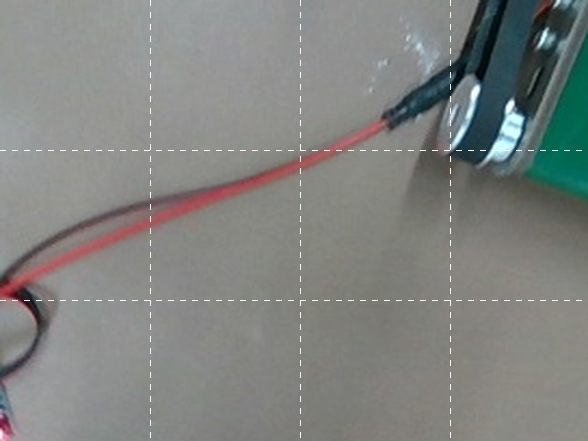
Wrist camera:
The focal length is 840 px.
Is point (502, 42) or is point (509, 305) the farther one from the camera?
I think point (509, 305).
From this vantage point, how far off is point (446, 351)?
Roughly 35.7 centimeters.
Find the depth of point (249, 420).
Around 35.6 centimeters.
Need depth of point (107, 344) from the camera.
About 34.5 centimeters from the camera.
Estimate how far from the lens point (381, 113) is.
Approximately 33.4 centimeters.
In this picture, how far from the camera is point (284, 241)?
That's 34.2 centimeters.
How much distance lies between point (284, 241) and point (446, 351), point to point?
It comes to 8.5 centimeters.
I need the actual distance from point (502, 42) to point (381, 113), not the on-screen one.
I get 7.2 centimeters.
